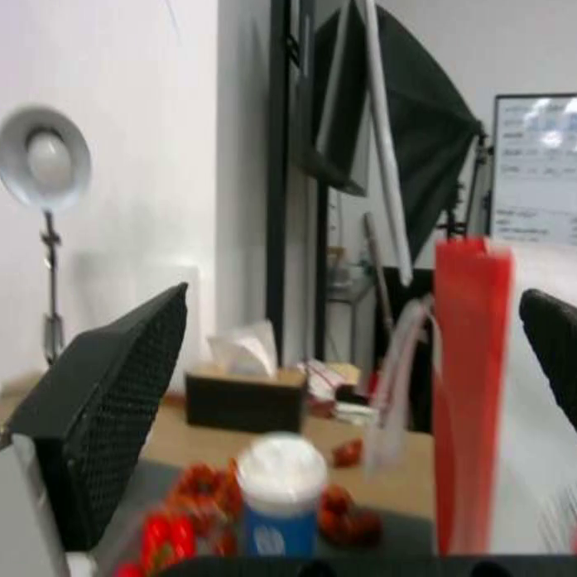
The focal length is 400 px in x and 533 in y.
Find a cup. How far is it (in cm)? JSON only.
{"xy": [282, 472], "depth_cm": 38.3}
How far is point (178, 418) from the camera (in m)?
0.74
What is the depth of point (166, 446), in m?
0.64
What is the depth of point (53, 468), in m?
0.07
